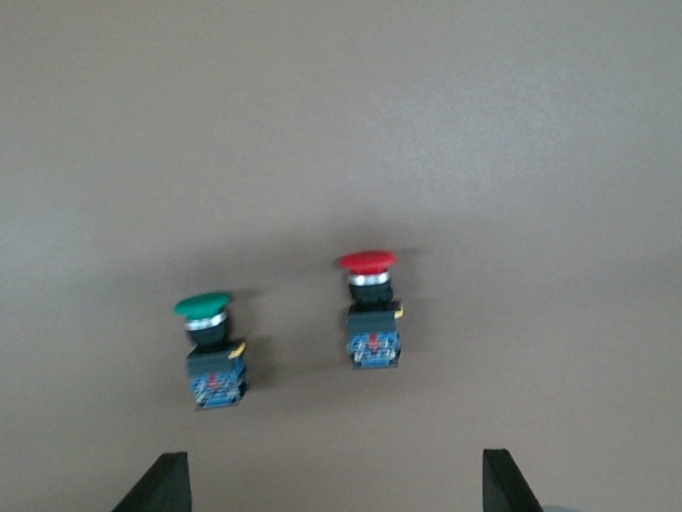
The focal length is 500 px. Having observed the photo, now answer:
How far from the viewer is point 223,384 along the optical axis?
0.361m

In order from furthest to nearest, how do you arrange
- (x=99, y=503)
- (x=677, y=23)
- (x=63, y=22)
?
(x=99, y=503) > (x=63, y=22) > (x=677, y=23)

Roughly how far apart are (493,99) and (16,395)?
0.431 meters

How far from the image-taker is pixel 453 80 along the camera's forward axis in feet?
1.138

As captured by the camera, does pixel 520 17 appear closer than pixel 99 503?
Yes

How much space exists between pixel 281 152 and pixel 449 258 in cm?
14.3

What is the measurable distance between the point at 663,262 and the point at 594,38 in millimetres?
166

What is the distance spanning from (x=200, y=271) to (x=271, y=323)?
6.6 cm

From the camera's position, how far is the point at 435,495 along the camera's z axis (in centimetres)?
38.6

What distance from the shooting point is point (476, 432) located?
0.377m

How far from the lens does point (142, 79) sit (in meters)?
0.366

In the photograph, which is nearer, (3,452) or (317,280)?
(317,280)

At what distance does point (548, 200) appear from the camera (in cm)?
35.1

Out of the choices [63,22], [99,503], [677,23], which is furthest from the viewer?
[99,503]

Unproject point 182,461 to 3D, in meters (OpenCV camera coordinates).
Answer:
(-0.046, 0.060, 0.146)

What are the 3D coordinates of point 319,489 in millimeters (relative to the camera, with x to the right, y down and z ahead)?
(-18, 188, 393)

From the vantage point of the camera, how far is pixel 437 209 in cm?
35.9

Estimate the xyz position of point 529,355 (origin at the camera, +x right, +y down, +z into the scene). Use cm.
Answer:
(14.2, 7.5, 36.6)

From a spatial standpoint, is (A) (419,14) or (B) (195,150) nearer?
(A) (419,14)

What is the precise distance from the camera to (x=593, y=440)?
0.369 meters

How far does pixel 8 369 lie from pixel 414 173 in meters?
0.352

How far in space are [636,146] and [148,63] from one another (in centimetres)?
34.8

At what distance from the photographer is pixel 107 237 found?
38.3 cm
